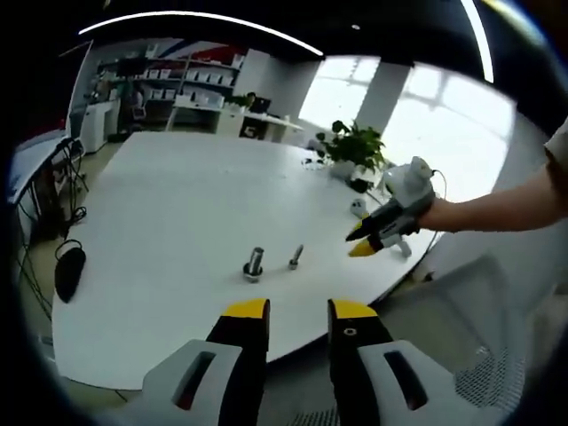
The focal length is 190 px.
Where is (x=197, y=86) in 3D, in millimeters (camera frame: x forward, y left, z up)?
(3646, 2675, 3516)

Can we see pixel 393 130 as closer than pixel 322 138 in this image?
No

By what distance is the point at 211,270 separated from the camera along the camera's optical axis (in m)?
0.30

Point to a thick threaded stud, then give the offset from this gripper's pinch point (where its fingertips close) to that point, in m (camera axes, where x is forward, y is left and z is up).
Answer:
(255, 264), offset (0.175, 0.066, -0.027)

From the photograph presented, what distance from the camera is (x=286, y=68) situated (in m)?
4.45

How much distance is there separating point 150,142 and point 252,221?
0.73m

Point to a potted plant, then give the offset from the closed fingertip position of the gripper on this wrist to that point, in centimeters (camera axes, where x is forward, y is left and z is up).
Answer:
(355, 146), offset (85.8, -33.7, 44.8)

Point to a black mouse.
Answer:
[67, 271]

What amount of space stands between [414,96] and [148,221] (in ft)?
10.93

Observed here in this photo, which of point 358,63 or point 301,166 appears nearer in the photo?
point 301,166

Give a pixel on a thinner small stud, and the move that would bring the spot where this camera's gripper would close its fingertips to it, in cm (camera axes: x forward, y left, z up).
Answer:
(295, 257), offset (24.9, 0.0, -3.2)

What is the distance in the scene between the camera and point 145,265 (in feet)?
0.80

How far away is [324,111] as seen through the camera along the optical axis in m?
3.62

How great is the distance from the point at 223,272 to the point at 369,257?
395 millimetres

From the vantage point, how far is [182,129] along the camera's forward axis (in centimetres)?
344.5

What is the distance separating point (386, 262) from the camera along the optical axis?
0.52m

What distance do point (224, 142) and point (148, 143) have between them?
431 millimetres

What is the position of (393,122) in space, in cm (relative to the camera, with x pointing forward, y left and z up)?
(241.9, -153.0, 148.2)

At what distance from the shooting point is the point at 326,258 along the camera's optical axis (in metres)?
0.44

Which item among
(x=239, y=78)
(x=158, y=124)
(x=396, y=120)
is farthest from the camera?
(x=239, y=78)

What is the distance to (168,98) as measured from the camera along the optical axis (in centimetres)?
338.7
